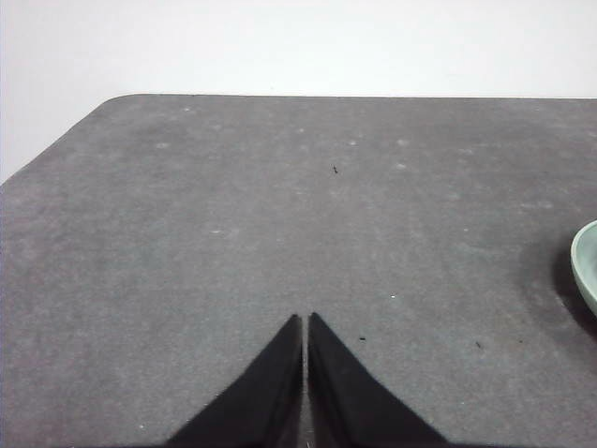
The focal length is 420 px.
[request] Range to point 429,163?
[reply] The depth is 488 mm.
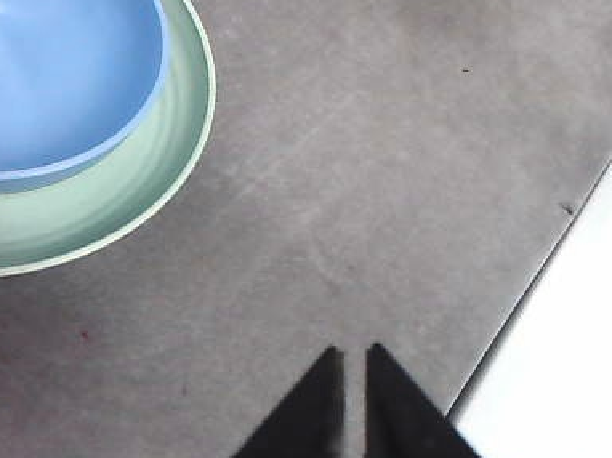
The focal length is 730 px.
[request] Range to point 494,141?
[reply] The depth is 432 mm.
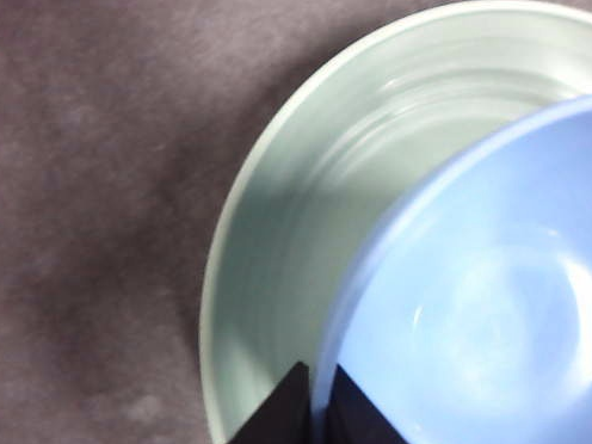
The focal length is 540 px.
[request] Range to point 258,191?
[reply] The depth is 154 mm.
